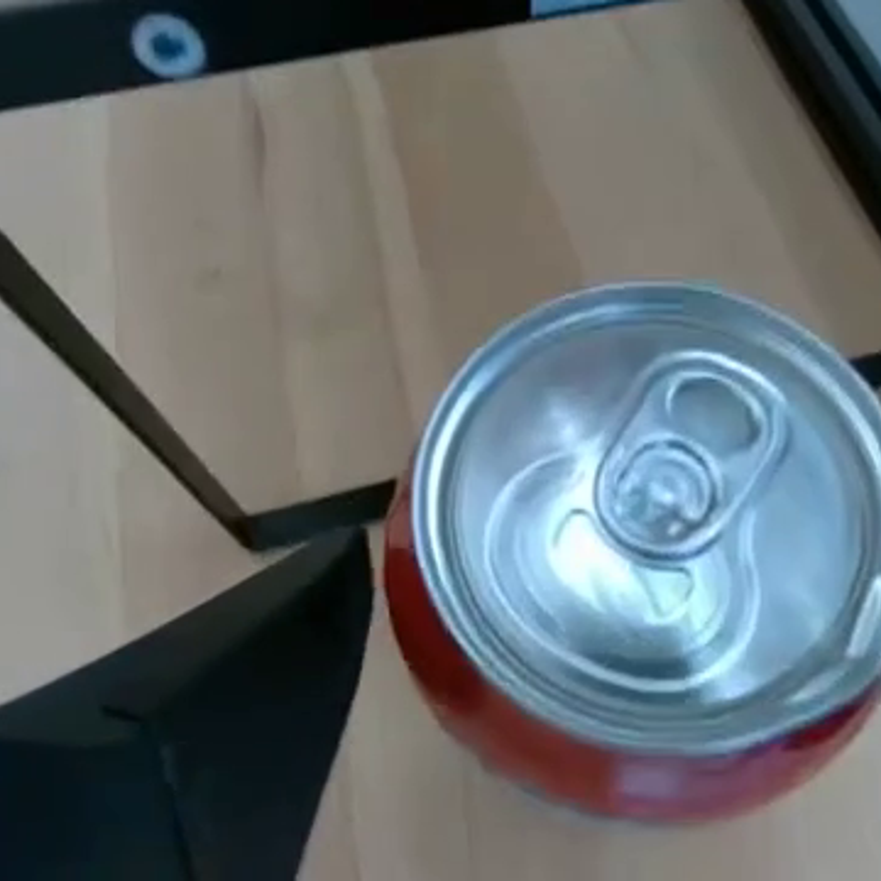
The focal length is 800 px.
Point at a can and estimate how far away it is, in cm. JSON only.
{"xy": [654, 517], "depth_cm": 8.2}
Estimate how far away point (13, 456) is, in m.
0.220
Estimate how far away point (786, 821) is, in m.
0.183
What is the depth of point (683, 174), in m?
0.274
